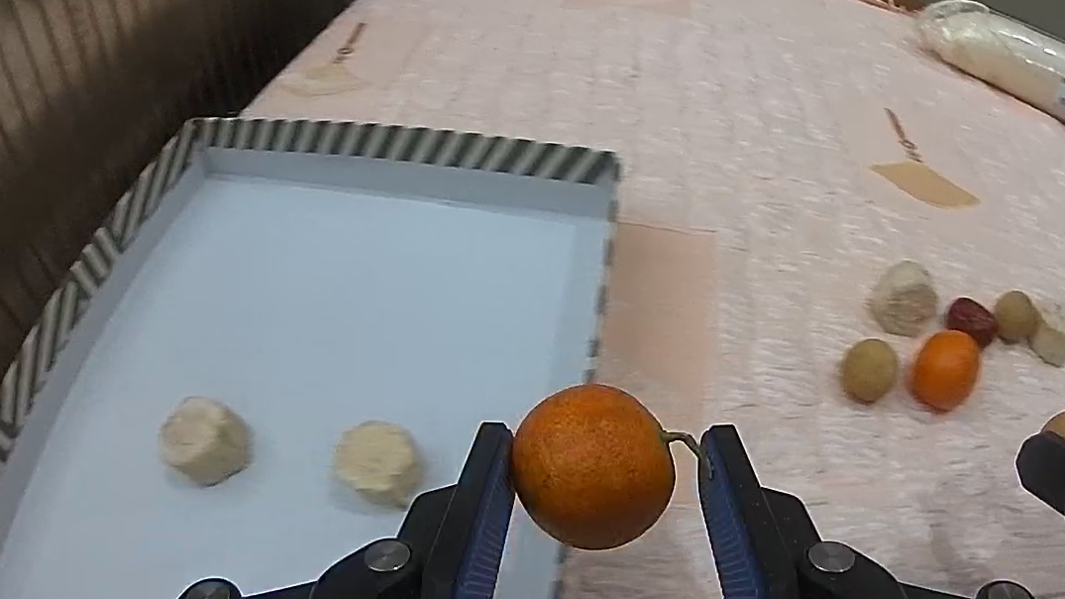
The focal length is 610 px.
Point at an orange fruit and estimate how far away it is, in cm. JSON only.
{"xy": [592, 463], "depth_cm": 10.5}
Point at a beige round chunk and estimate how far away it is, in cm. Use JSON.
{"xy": [377, 463], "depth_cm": 17.7}
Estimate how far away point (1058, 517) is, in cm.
19.7
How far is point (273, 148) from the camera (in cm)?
26.3
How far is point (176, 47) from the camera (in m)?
0.387
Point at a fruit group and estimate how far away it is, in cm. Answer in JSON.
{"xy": [868, 373], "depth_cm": 21.9}
